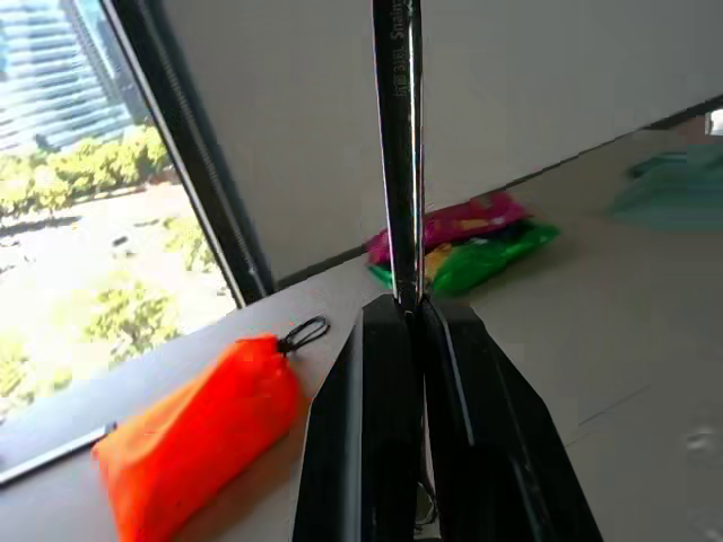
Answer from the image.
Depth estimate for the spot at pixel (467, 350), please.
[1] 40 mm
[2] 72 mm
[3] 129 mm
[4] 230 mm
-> [2]
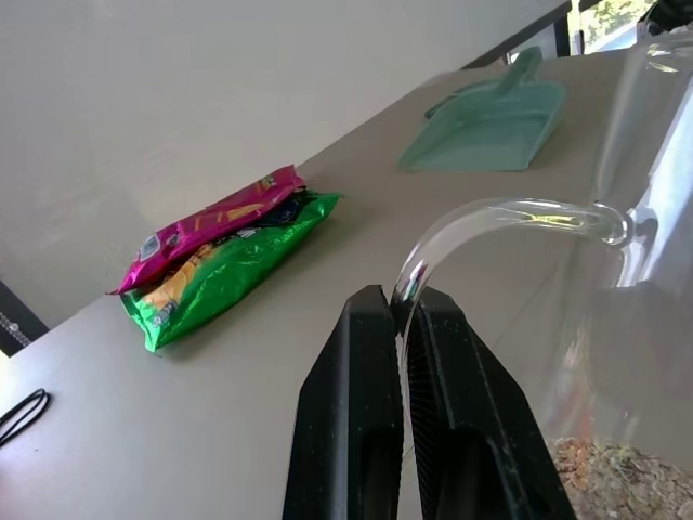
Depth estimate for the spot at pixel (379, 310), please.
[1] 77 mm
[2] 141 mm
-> [1]
